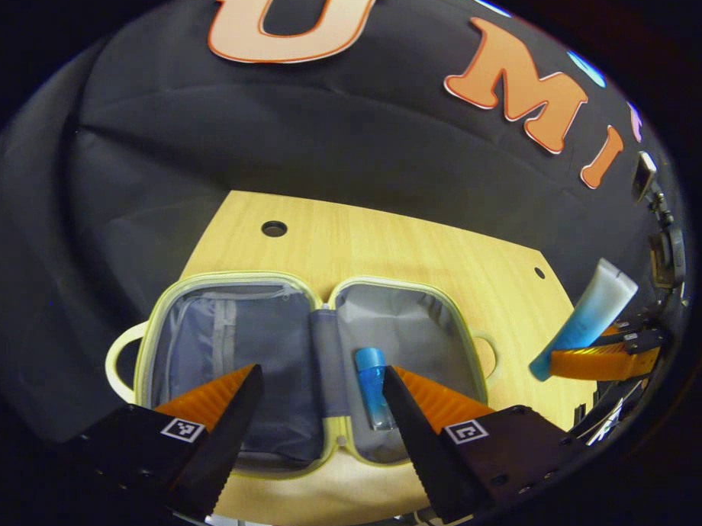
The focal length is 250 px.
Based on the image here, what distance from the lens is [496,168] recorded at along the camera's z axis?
1.648 feet

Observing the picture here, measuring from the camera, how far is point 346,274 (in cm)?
49.1

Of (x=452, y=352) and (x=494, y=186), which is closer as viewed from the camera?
(x=452, y=352)

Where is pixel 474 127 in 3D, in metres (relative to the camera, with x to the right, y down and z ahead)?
(0.277, -0.328, 0.400)

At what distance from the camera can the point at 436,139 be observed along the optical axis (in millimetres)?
439

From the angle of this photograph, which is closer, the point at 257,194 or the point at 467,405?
the point at 467,405

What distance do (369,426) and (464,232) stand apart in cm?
71.1

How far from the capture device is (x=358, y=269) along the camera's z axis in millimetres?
508

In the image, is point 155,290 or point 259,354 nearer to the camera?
point 259,354

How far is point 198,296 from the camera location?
1.007ft

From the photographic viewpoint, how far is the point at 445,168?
0.506 m

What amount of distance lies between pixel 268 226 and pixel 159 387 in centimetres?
44.1

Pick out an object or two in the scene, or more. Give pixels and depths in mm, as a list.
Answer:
- blue bottle [374,387]: 291 mm

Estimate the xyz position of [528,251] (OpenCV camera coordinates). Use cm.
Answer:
(76.2, -6.1, 84.2)

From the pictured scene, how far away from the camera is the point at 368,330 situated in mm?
392

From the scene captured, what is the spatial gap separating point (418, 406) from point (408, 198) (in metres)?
0.585

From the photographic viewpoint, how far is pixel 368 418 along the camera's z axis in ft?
0.860

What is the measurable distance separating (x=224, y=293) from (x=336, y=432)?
26.7 centimetres
